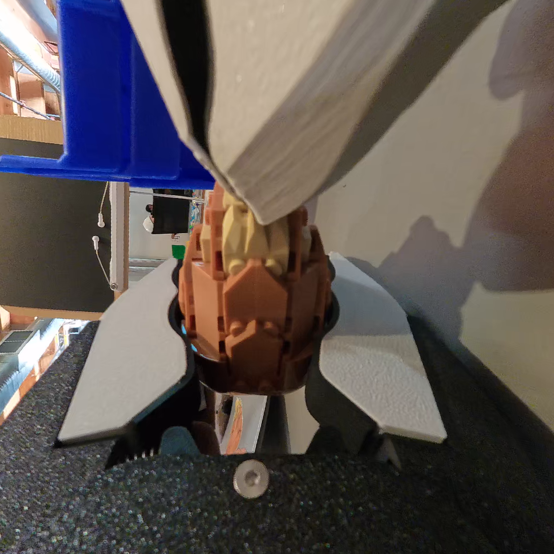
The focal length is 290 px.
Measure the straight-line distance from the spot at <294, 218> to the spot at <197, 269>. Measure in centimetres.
3.0
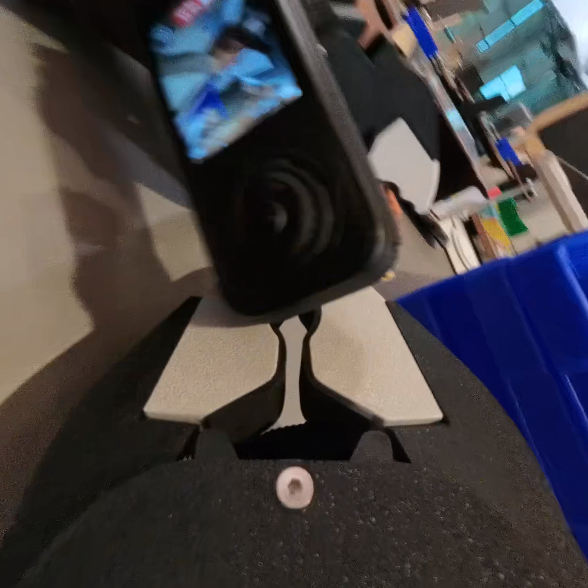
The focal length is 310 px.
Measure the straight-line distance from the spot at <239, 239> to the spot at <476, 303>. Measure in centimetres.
18.1
